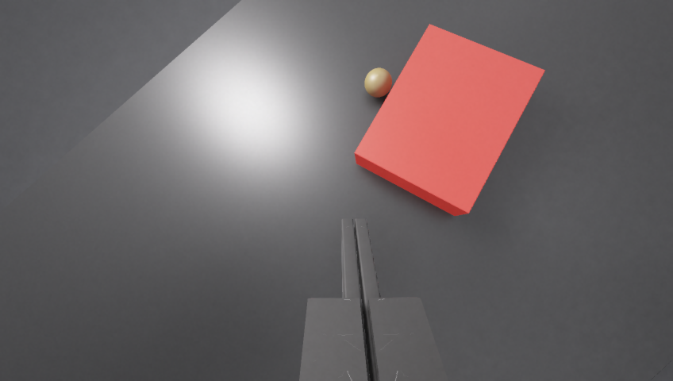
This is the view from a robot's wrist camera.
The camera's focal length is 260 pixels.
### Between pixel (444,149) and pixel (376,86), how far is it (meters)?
0.13

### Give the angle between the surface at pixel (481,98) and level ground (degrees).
0

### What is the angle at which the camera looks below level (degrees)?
79

